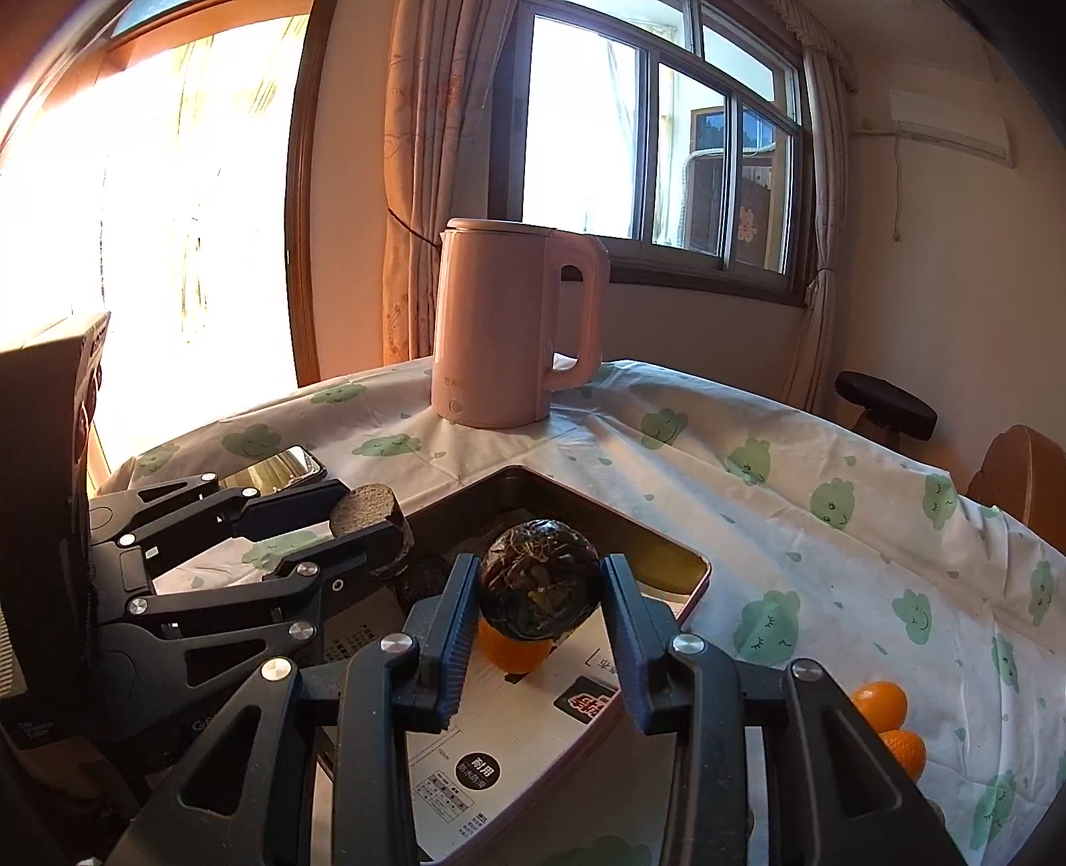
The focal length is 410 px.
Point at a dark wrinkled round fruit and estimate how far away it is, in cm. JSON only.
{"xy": [541, 581], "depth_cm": 9.9}
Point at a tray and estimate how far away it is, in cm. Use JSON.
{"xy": [516, 732], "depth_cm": 15.5}
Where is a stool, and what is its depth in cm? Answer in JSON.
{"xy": [860, 386], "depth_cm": 146.0}
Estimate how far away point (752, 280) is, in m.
1.625
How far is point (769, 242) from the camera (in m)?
1.680
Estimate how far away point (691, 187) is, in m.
1.338
